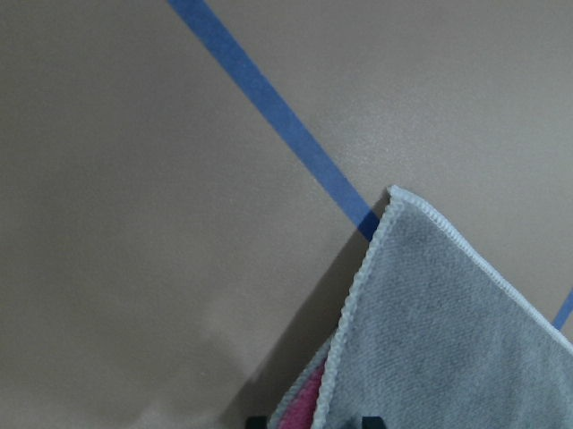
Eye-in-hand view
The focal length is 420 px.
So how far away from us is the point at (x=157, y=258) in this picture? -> Approximately 141 mm.
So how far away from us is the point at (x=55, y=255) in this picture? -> Approximately 128 mm.
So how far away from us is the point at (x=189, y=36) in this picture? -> Approximately 139 mm.
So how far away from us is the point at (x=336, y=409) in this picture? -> Approximately 167 mm.
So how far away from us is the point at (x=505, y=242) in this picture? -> Approximately 211 mm.
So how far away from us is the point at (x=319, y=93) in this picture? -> Approximately 161 mm.
